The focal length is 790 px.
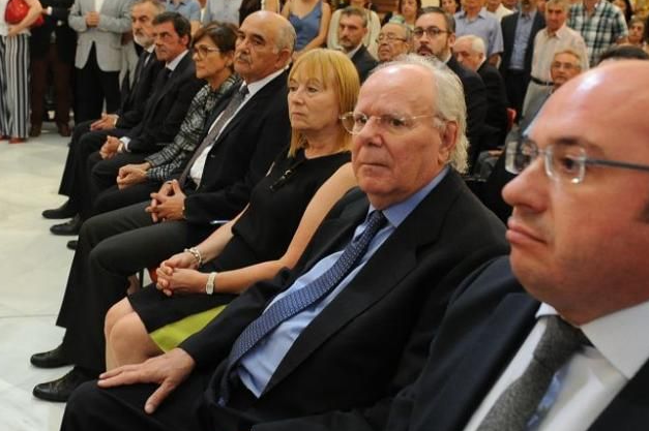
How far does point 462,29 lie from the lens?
6701 millimetres

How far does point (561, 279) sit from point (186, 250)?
1.80 metres

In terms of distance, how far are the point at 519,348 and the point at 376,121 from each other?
0.71 metres

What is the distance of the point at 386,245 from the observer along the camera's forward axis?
1.68 metres

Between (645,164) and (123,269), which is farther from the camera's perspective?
(123,269)

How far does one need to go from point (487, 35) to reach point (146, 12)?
10.4 ft

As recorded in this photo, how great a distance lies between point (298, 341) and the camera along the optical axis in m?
1.69

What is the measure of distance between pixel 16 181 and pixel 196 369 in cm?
415

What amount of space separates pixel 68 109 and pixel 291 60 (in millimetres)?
4515

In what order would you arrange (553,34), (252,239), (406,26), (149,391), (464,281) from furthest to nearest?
(553,34), (406,26), (252,239), (149,391), (464,281)

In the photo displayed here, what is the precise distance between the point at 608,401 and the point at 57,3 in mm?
6776

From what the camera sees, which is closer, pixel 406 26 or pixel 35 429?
pixel 35 429

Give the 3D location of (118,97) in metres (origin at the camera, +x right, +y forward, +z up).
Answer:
(-1.81, 6.80, 1.04)

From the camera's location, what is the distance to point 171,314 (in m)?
2.28

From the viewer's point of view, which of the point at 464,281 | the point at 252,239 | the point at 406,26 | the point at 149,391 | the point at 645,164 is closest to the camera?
the point at 645,164

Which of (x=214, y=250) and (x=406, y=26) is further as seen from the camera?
(x=406, y=26)

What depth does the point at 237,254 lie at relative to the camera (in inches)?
99.9

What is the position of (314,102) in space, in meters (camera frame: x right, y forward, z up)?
(-0.03, 2.36, 0.34)

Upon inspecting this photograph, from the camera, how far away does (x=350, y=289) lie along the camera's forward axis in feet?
5.50

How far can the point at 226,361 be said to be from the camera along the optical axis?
1856 mm

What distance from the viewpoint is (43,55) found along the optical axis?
695 cm

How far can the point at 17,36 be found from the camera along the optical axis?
6.57m

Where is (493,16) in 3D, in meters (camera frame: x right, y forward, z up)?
(1.43, 6.62, 1.69)
